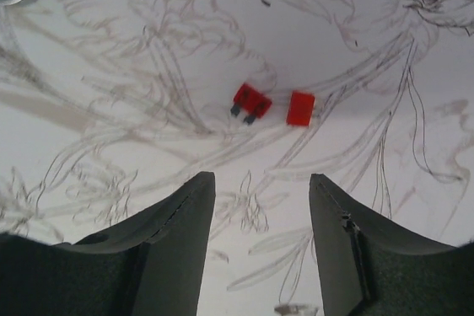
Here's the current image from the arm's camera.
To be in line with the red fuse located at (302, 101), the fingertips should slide 25 millimeters to the right.
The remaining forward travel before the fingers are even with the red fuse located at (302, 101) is 50 millimeters.
